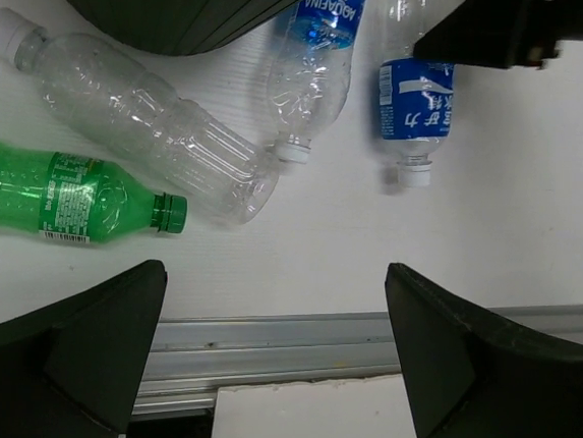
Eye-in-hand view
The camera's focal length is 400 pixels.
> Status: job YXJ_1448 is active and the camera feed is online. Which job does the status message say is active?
YXJ_1448
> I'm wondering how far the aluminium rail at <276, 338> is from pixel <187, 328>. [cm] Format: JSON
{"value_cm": 9}
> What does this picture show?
Several plastic bottles lie on a white surface next to a metal rail, with dark gripper parts reaching in from the edges.
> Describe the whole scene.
Plastic bottles, some clear and one green, lie on their sides on a white surface. A silver metal rail runs across the lower part of the view, with another pale surface below it. Dark parts of a gripper stick in from the edges of the picture.
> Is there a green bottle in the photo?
Yes, there is a green bottle.
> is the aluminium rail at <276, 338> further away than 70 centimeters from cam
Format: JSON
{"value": false}
